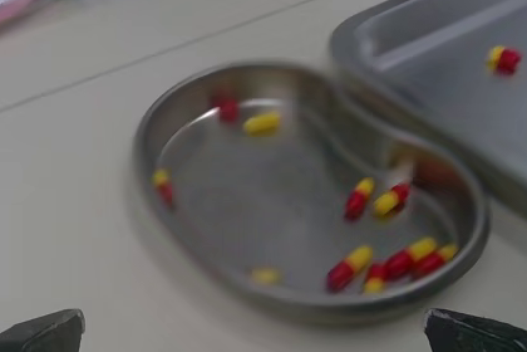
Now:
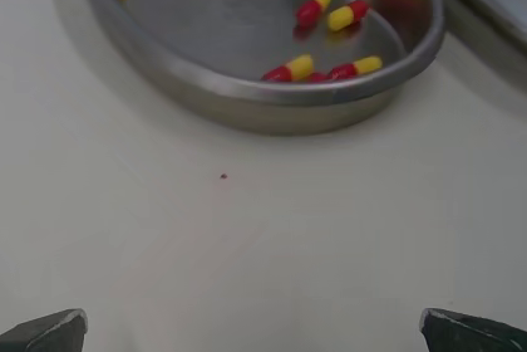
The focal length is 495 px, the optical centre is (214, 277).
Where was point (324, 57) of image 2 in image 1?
[379, 243]
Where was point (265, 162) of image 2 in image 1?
out of view
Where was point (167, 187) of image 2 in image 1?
out of view
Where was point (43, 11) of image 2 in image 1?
[120, 232]
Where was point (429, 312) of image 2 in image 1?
on the gripper
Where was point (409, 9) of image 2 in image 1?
[451, 188]
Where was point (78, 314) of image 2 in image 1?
on the gripper
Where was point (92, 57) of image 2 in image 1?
[168, 271]
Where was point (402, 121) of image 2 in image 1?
[466, 298]
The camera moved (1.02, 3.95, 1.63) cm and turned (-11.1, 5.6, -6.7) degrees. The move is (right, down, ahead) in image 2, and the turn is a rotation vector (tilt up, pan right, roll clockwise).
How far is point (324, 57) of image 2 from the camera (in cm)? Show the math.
In image 1: (379, 243)
Lens distortion: small
With the camera's turn undone = (379, 243) rotated by (11.1, -5.6, 6.7) degrees = (339, 164)
Shift in y = 164 − 57 = 107 px
Pixels from centre = 164 − 277 = -113 px
Depth = (focal length × move down − pixels from centre × move ahead) ÷ shift = (495 × 3.95 − (-113) × 1.63) ÷ 107 = (1955.25 − (-184.19)) ÷ 107 = 2139.44 ÷ 107 = 20.0 cm
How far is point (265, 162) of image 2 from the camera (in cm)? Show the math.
In image 1: out of view, so can't triangulate
Depth by eye ≈ 17.4 cm
